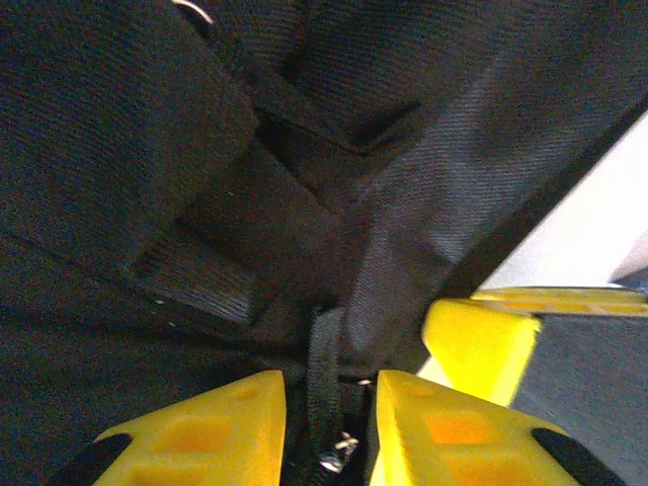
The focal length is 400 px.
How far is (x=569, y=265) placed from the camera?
19.0 cm

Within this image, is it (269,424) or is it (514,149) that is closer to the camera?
(269,424)

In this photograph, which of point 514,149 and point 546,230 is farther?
point 546,230

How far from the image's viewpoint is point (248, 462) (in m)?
0.059

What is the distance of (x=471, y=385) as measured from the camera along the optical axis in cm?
10.4

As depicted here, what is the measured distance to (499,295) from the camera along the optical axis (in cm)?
13.1

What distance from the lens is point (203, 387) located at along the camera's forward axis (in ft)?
0.306

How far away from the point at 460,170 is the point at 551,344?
0.049 m

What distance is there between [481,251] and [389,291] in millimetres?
37

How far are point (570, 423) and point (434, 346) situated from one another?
39mm

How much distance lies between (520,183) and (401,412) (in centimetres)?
7.9

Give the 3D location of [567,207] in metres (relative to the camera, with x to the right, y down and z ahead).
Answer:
(0.112, -0.015, 0.182)

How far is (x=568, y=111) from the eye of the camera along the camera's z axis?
4.42 inches

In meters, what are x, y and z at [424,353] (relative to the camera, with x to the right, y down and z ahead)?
(0.033, 0.037, 0.131)

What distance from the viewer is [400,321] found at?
0.396 feet

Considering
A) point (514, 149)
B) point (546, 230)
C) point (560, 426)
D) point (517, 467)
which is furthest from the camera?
point (546, 230)

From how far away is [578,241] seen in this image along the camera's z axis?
0.623ft
